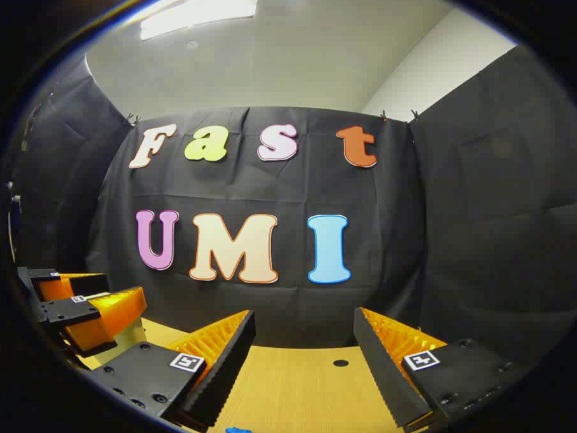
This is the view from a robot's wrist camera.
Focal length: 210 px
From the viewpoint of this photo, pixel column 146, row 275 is 80 centimeters away.
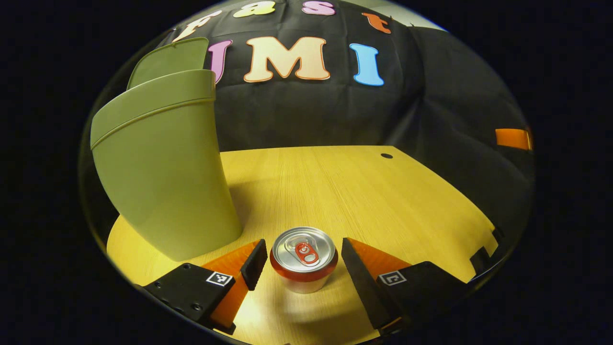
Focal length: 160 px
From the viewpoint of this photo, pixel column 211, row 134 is 15 centimeters away.
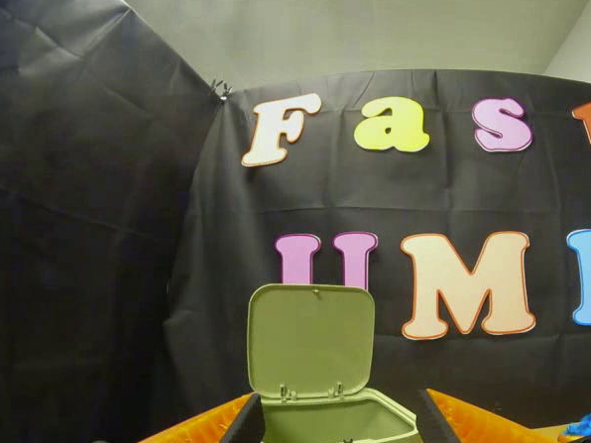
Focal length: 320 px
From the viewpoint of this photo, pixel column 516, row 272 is 62 centimeters away.
